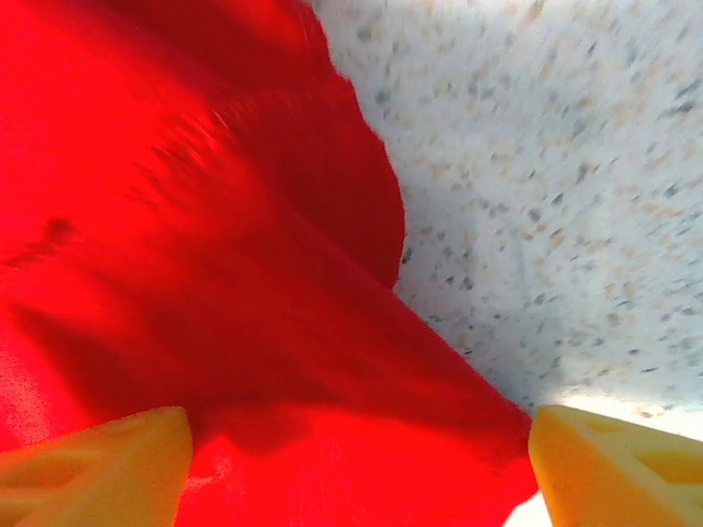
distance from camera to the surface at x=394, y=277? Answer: 11.4 cm.
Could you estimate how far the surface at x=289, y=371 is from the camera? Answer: 10.0 cm.
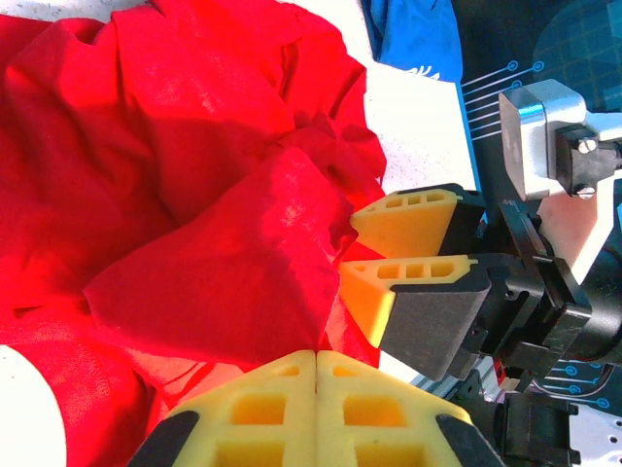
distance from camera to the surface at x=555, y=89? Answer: 15.2 cm.
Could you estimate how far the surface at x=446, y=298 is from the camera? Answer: 15.1 cm.
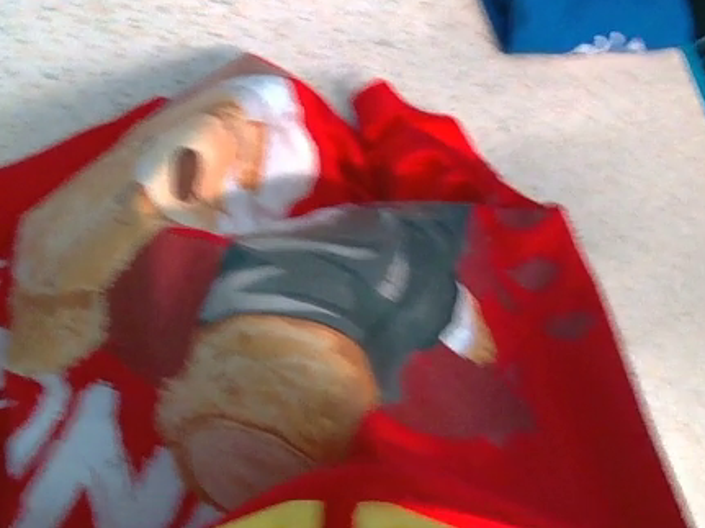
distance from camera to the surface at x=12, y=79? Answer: 26.0 cm.
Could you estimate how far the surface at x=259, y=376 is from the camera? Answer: 14.9 cm.
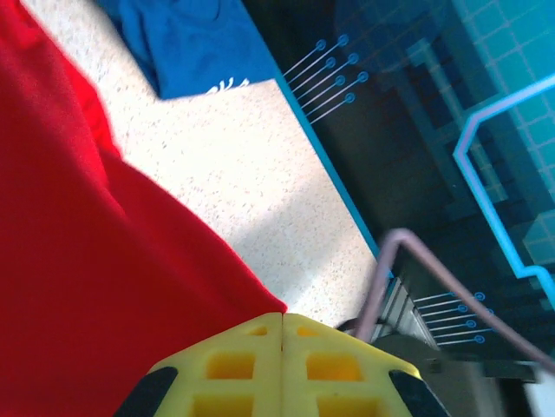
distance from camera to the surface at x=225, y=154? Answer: 46.1 cm.
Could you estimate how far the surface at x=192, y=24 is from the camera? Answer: 45.8 cm.
